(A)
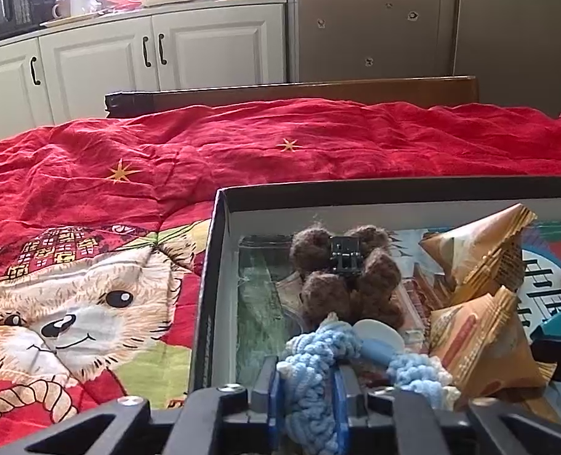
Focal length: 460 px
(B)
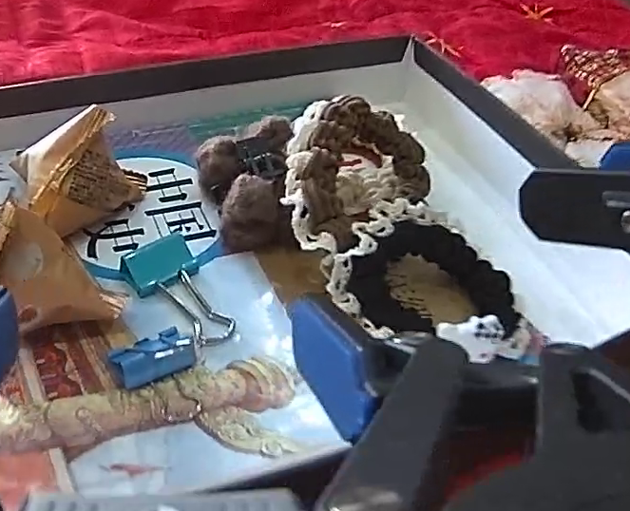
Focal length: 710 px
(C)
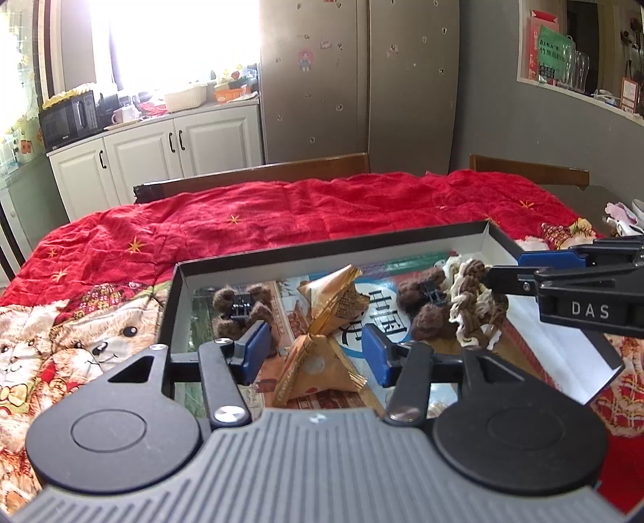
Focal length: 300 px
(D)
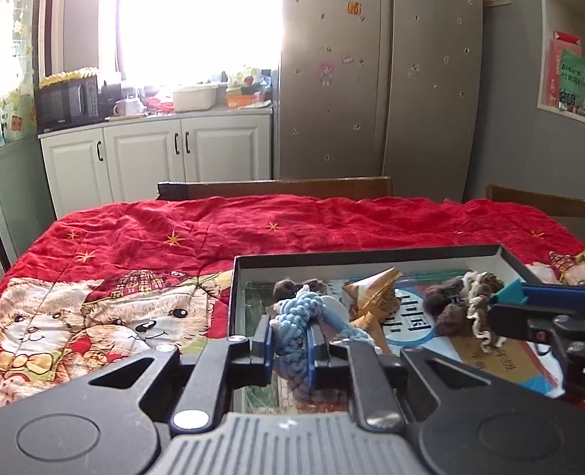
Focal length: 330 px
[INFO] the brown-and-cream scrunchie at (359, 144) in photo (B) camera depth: 11.5 in.
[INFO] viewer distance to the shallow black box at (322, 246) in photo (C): 10.4 in.
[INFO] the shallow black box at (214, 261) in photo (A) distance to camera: 7.9 in.
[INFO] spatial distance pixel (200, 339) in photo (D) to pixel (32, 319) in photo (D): 7.8 in.
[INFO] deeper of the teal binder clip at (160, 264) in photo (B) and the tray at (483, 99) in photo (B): The tray.
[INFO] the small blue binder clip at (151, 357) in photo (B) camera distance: 8.8 in.
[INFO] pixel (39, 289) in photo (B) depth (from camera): 8.4 in.
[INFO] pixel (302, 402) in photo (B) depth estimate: 8.9 in.
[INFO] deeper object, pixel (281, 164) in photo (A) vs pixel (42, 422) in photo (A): Pixel (281, 164) in photo (A).
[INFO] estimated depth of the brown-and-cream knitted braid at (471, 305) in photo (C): 7.3 in.
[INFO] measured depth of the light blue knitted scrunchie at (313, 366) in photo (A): 5.4 in.
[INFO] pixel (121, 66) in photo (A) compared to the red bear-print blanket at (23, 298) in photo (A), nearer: The red bear-print blanket at (23, 298) in photo (A).
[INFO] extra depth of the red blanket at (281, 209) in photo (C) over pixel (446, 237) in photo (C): 4.0 in.
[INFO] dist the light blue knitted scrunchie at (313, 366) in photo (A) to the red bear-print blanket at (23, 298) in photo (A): 7.1 in.
